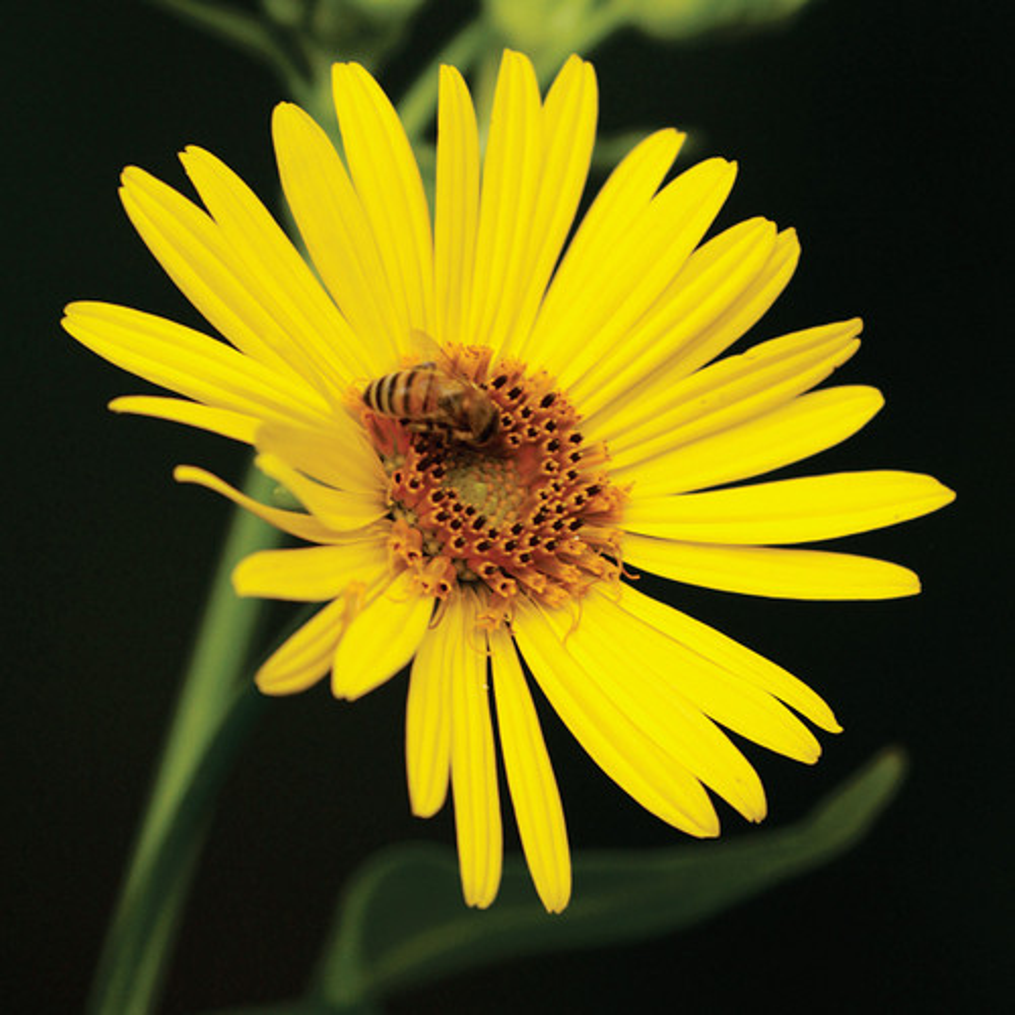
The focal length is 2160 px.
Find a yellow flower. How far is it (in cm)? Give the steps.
Pixel: (516, 443)
Edges: (279, 108), (760, 815)
Size in pixels = √((760 - 279)² + (815 - 108)²) = 855 px
Real size ≈ 7.6 cm
Distance = focal length · real size / size in pixels = 2160 · 7.6 / 855 = 19.2 cm
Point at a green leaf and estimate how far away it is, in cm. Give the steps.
Pixel: (603, 906)
Edges: (323, 955), (892, 796)
Size in pixels = √((892 - 323)² + (955 - 796)²) = 591 px
Real size ≈ 5.7 cm
Distance = focal length · real size / size in pixels = 2160 · 5.7 / 591 = 20.8 cm
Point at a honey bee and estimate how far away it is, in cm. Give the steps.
Pixel: (435, 404)
Edges: (368, 384), (498, 423)
Size in pixels = √((498 - 368)² + (423 - 384)²) = 136 px
Real size ≈ 1.2 cm
Distance = focal length · real size / size in pixels = 2160 · 1.2 / 136 = 19.1 cm
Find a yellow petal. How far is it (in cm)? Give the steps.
Pixel: (790, 508)
Edges: (624, 524), (953, 496)
Size in pixels = √((953 - 624)² + (524 - 496)²) = 330 px
Real size ≈ 3.0 cm
Distance = focal length · real size / size in pixels = 2160 · 3.0 / 330 = 19.6 cm
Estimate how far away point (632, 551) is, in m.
0.202
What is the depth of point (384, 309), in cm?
19.3
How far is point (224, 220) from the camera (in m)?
0.178
